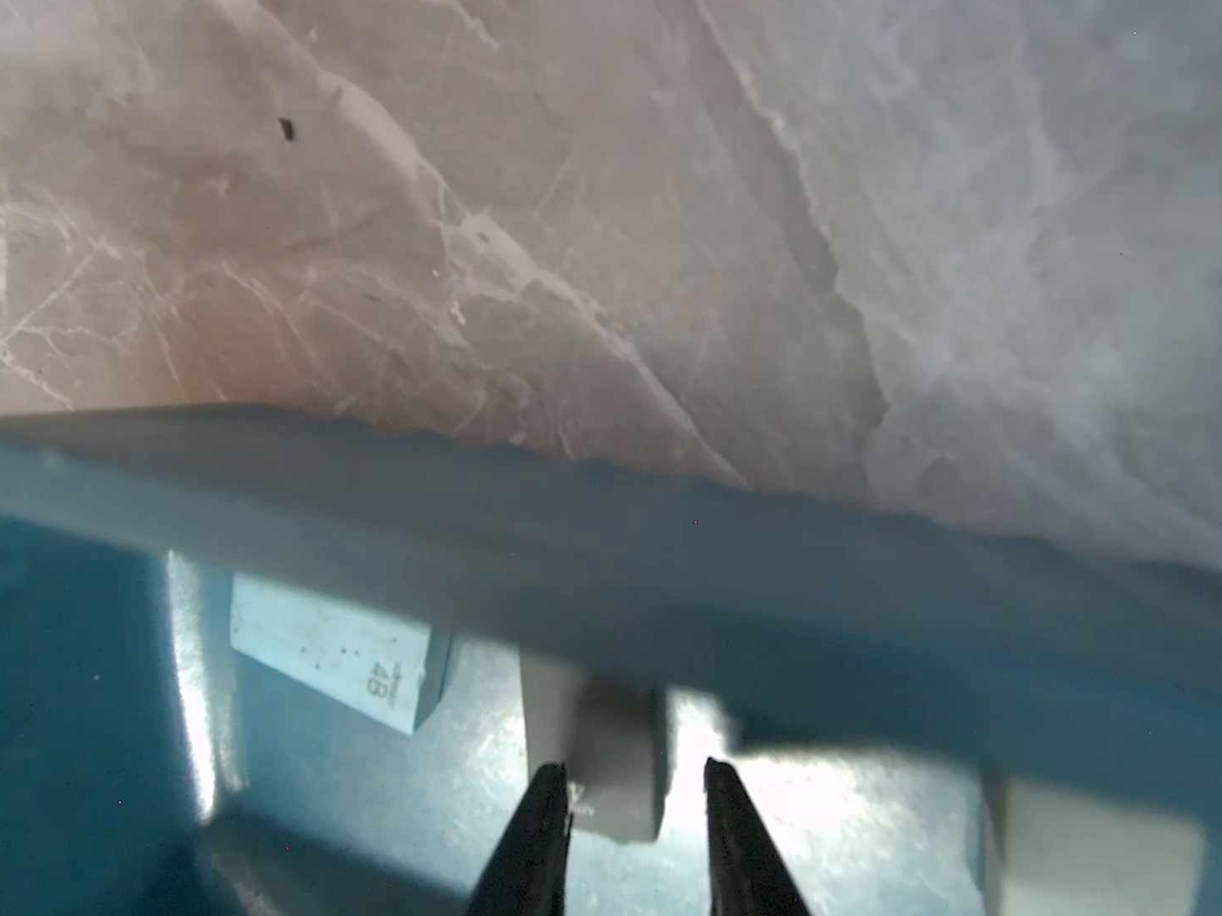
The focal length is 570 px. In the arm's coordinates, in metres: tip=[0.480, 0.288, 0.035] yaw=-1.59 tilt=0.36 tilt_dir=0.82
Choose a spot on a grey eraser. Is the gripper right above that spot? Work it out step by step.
Grey eraser: at (615, 757)
Going straight down, the gripper lands at: (643, 788)
Error right in the picture ≈ -0.005 m
Error up in the picture ≈ 0.005 m
Picture right, in the arm's axes = (cos(yaw), sin(yaw)) = (cos(-1.59), sin(-1.59)) = (-0.019, -1.000)
Picture up, in the arm's axes = (-sin(yaw), cos(yaw)) = (1.000, -0.019)
Move = error right * picture right + error up * picture up = -0.005 * (-0.019, -1.000) + 0.005 * (1.000, -0.019) = (0.005, 0.005) m
Goal = tip + move = (0.480, 0.288) + (0.005, 0.005) = (0.485, 0.293) m
Distance to move = sqrt(0.005^2 + 0.005^2) = 0.007 m
Lined up (within 0.02 m)? 0.007 < 0.02, so yes
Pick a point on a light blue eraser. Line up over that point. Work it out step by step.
Light blue eraser: at (338, 655)
Going straight down, the gripper lands at: (643, 788)
Error right in the picture ≈ -0.061 m
Error up in the picture ≈ 0.014 m
Picture right, in the arm's axes = (cos(yaw), sin(yaw)) = (cos(-1.59), sin(-1.59)) = (-0.019, -1.000)
Picture up, in the arm's axes = (-sin(yaw), cos(yaw)) = (1.000, -0.019)
Move = error right * picture right + error up * picture up = -0.061 * (-0.019, -1.000) + 0.014 * (1.000, -0.019) = (0.015, 0.061) m
Goal = tip + move = (0.480, 0.288) + (0.015, 0.061) = (0.495, 0.349) m
Distance to move = sqrt(0.015^2 + 0.061^2) = 0.063 m
Lined up already (within 0.02 m)? 0.063 >= 0.02, so no
